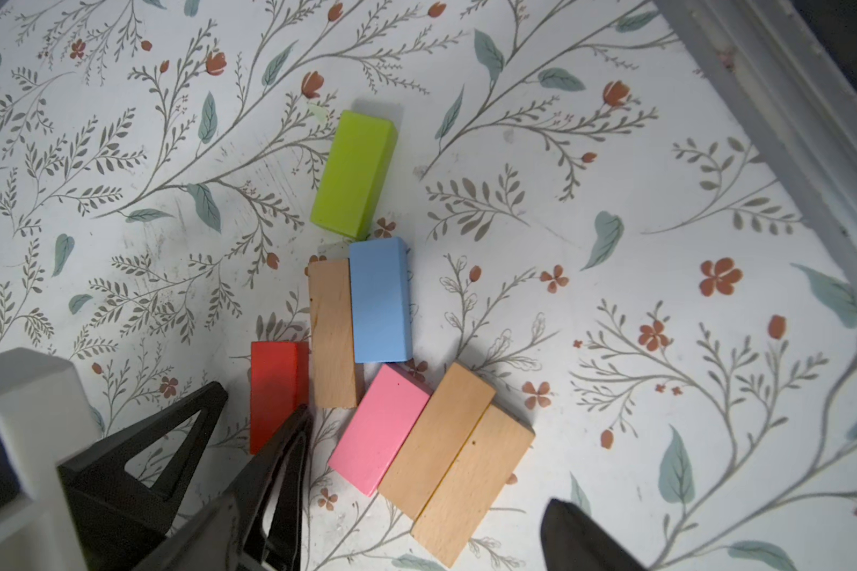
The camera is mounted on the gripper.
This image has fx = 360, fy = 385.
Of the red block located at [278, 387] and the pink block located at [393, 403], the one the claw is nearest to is the pink block.
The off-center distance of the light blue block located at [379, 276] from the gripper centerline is 10 millimetres left.
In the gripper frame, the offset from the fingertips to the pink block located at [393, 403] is 2 millimetres left, 32 millimetres down and 84 millimetres forward.
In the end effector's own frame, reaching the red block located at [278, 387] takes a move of 66 millimetres left, 35 millimetres down and 100 millimetres forward.
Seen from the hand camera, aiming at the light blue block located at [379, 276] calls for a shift up.
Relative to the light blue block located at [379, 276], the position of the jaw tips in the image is lower.
